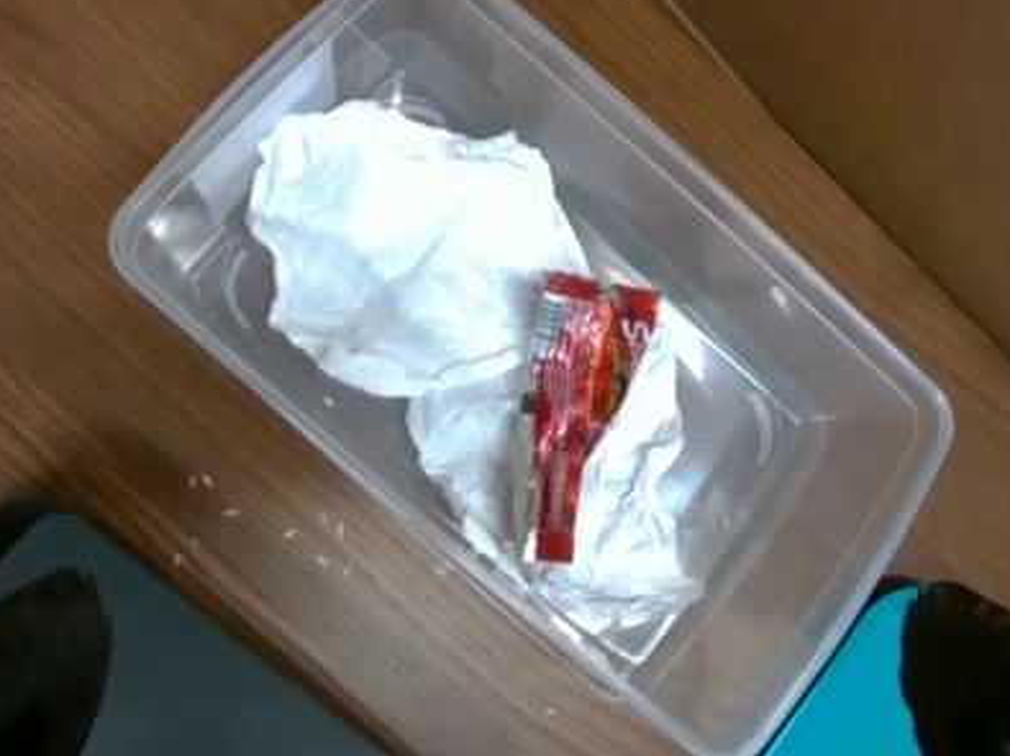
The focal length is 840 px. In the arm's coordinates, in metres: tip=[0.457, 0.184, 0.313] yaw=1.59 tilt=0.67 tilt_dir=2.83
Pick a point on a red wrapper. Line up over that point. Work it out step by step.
Red wrapper: at (596, 319)
Where the gripper would land: (342, 498)
Offset right in the picture: about 0.113 m
Offset up in the picture: about 0.086 m
Picture right, in the arm's axes = (cos(yaw), sin(yaw)) = (cos(1.59), sin(1.59)) = (-0.019, 1.000)
Picture up, in the arm's axes = (-sin(yaw), cos(yaw)) = (-1.000, -0.019)
Move = offset right * picture right + offset up * picture up = 0.113 * (-0.019, 1.000) + 0.086 * (-1.000, -0.019) = (-0.088, 0.111) m
Target = tip + move = (0.457, 0.184) + (-0.088, 0.111) = (0.369, 0.295) m
Distance to move = sqrt((-0.088)^2 + 0.111^2) = 0.142 m
Lined up already (within 0.02 m)? 0.142 >= 0.02, so no
